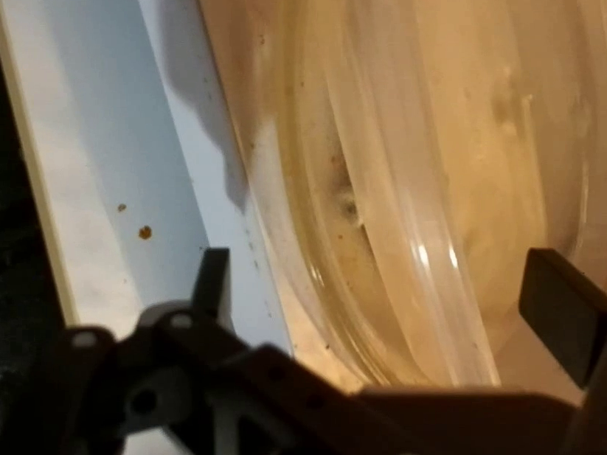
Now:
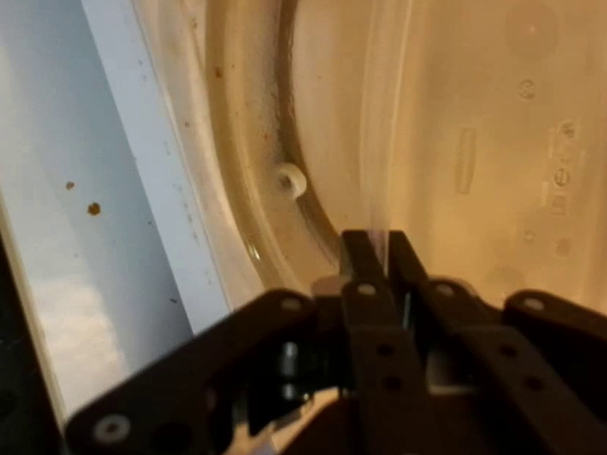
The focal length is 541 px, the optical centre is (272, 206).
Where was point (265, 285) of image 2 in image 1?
[330, 317]
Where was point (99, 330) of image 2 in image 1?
hidden
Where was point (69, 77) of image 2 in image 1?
[124, 95]
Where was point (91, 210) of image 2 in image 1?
[143, 234]
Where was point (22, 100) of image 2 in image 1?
[77, 119]
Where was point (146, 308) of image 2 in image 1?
hidden
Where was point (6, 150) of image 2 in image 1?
[59, 170]
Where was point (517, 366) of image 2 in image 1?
on the gripper
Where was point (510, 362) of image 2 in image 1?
on the gripper
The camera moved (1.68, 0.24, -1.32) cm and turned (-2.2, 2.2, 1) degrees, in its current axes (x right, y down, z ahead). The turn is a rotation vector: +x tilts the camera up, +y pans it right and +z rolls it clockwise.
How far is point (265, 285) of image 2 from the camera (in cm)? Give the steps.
Same point in image 1: (330, 317)
Lens distortion: small
With the camera's turn undone = (330, 317) rotated by (2.2, -2.2, -1) degrees = (310, 294)
Shift in x = 310 - 265 = 45 px
Pixels from centre = 310 - 272 = 38 px
Depth = (focal length · move right - pixels from centre · move ahead) / shift = (541 · 1.68 - 38 · (-1.32)) / 45 = (908.88 - (-50.16)) / 45 = 959.04 / 45 = 21.3 cm
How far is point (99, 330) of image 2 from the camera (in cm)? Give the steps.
Same point in image 1: hidden, so can't triangulate
Estimated depth ≈ 25.0 cm
